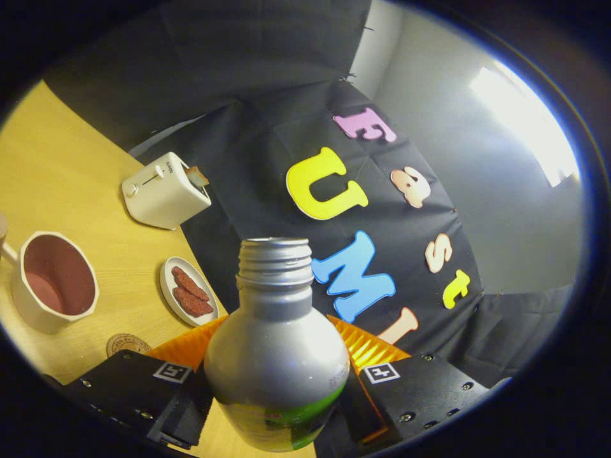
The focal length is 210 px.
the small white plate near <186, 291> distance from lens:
390 mm
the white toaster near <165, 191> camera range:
371 mm
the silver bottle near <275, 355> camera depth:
66 mm
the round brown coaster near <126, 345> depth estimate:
155 mm
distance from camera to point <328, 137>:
914 mm
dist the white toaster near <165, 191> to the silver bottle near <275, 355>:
448 mm
